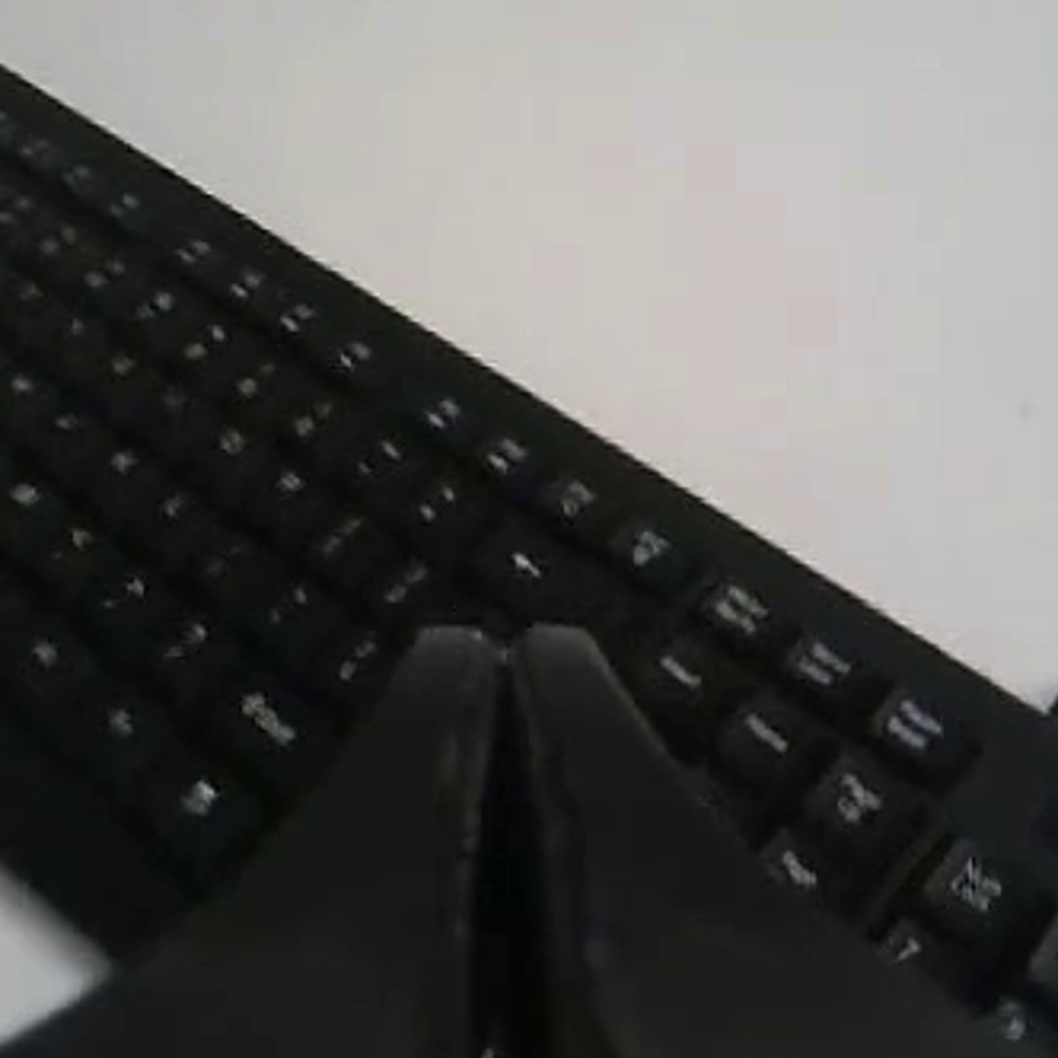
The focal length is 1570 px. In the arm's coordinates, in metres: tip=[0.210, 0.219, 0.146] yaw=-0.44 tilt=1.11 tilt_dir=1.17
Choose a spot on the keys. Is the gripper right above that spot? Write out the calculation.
Keys: pixel (36, 358)
Going straight down, the gripper lands: below the image
Offset right in the image ≈ -0.111 m
Offset up in the image ≈ 0.196 m
Image right, in the arm's axes = (cos(yaw), sin(yaw)) = (cos(-0.44), sin(-0.44)) = (0.905, -0.426)
Image up, in the arm's axes = (-sin(yaw), cos(yaw)) = (0.426, 0.905)
Move = offset right × image right + offset up × image up = -0.111 × (0.905, -0.426) + 0.196 × (0.426, 0.905) = (-0.017, 0.225) m
New position = tip + move = (0.210, 0.219) + (-0.017, 0.225) = (0.193, 0.444) m
Distance to move = √((-0.017)² + 0.225²) = 0.226 m
Lined up (within 0.02 m)? 0.226 ≥ 0.02, so no
